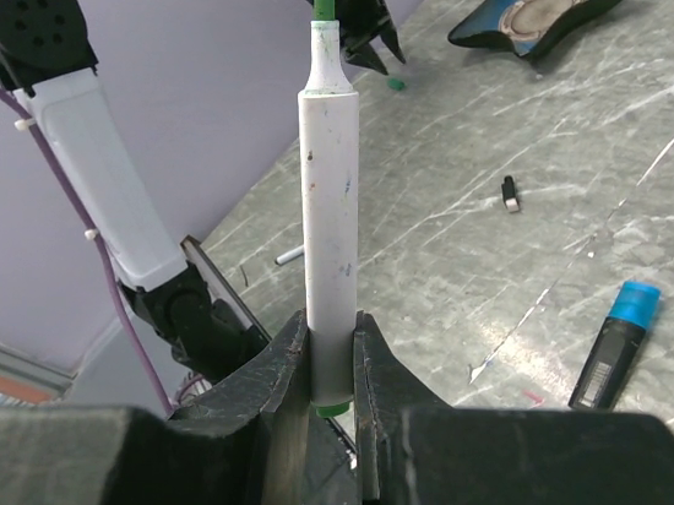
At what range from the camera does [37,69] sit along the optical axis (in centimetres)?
36.1

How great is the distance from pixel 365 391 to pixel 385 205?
500 millimetres

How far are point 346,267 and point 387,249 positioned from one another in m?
0.413

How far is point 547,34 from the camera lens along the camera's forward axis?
527 mm

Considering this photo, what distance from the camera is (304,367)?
0.365ft

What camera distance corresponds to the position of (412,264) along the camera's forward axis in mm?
501

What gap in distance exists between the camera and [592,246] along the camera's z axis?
39.9cm

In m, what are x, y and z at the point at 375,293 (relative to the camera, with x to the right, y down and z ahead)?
(0.041, 0.043, 0.507)

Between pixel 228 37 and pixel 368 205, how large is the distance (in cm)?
33.7

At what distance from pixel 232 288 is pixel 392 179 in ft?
0.851

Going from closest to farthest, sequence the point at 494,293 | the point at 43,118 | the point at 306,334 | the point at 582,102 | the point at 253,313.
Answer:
the point at 306,334, the point at 43,118, the point at 494,293, the point at 582,102, the point at 253,313

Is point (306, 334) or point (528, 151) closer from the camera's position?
point (306, 334)

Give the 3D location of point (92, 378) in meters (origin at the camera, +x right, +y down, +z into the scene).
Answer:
(-0.369, 0.190, 0.729)

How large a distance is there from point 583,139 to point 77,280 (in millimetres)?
695

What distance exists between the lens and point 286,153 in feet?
2.543

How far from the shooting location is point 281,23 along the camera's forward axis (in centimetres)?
73.5

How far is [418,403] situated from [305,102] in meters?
0.066

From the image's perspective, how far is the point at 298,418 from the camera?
0.101 m

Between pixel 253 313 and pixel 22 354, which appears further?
pixel 22 354

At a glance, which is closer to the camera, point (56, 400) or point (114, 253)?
point (114, 253)

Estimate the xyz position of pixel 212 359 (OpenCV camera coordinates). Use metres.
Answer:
(-0.131, 0.114, 0.510)

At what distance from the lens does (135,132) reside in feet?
2.258

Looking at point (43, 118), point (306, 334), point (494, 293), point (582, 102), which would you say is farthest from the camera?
point (582, 102)
